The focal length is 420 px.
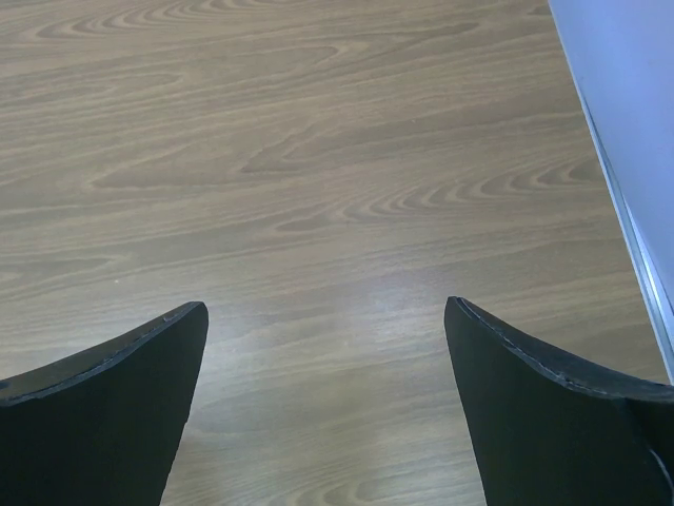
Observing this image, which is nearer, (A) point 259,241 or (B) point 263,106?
(A) point 259,241

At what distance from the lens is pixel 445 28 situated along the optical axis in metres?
0.40

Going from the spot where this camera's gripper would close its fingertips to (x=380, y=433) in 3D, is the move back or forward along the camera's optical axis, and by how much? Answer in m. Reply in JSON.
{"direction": "forward", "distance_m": 0.162}

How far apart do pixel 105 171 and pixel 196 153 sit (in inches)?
3.22

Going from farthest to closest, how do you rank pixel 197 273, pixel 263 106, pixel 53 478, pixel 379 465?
pixel 263 106, pixel 197 273, pixel 379 465, pixel 53 478

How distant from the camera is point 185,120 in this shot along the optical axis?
1.239ft

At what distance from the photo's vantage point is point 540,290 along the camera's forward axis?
13.17 inches

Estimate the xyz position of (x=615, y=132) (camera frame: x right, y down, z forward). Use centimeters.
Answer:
(23.7, -10.6, 35.3)

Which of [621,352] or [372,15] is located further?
[372,15]

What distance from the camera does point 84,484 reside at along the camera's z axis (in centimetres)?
7.9

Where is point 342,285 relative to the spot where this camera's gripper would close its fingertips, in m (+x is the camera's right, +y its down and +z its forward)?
(0.008, 0.004, 0.189)

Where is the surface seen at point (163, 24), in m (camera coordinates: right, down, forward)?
(-0.172, -0.227, 0.404)

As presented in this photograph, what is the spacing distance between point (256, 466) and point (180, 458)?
58mm

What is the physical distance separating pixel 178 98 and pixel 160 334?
13.16 inches

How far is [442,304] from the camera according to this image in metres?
0.33

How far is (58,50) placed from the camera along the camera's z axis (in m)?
0.40

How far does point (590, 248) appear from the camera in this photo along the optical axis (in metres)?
0.34

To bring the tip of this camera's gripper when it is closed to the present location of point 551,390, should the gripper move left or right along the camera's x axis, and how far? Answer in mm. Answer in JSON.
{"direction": "right", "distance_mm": 44}

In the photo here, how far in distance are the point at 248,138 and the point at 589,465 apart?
0.36 m

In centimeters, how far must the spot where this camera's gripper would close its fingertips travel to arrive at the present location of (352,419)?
19.5

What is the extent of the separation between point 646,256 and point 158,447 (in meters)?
0.38

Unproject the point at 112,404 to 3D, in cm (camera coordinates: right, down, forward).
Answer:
(-4.8, 3.2, 8.8)

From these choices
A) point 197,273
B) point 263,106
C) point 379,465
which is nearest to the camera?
point 379,465

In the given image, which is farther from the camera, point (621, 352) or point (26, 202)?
point (26, 202)

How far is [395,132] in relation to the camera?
37.1 centimetres

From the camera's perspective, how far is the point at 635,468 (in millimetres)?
57

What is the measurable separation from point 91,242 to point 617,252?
17.37 inches
